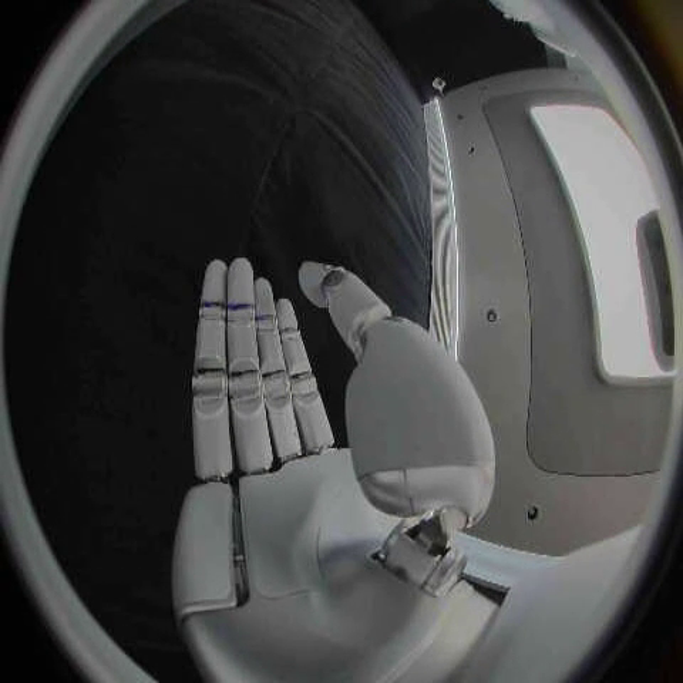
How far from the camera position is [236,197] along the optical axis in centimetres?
45.6

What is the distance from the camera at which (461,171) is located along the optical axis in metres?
1.288

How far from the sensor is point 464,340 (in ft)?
4.396

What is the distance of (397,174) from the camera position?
99.9 cm

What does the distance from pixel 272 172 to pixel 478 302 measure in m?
1.510

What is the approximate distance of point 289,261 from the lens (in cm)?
57.9

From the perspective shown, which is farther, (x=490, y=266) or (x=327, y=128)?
(x=490, y=266)

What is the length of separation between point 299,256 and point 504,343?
4.653ft

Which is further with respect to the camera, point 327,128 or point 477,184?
point 477,184

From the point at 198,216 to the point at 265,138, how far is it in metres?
0.322

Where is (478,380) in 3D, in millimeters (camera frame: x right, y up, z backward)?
(1082, -234, -1214)

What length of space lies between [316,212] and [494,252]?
137.0 centimetres

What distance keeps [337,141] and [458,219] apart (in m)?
1.277

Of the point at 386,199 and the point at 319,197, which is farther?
the point at 386,199

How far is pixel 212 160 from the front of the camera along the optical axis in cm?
39.3

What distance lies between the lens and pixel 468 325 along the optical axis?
131.3cm

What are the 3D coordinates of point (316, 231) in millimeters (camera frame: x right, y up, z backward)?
(-66, 314, -641)

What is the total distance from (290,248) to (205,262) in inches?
10.36

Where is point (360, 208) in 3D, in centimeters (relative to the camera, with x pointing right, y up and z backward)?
(11.4, 48.1, -78.9)

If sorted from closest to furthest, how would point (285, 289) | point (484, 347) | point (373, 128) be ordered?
point (285, 289) < point (373, 128) < point (484, 347)

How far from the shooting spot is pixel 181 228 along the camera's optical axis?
0.367 meters

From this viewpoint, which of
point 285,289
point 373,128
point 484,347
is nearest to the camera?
point 285,289

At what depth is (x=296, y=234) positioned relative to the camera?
0.591 meters
